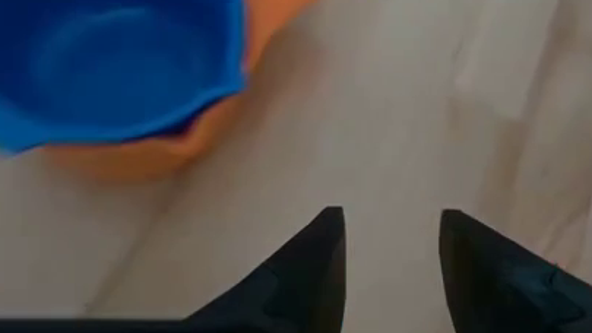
lateral and vertical TCP move to the blue measuring cup @ (89, 5) = left 107 mm; up 48 mm
remaining TCP advance to the blue measuring cup @ (89, 5) = 79 mm
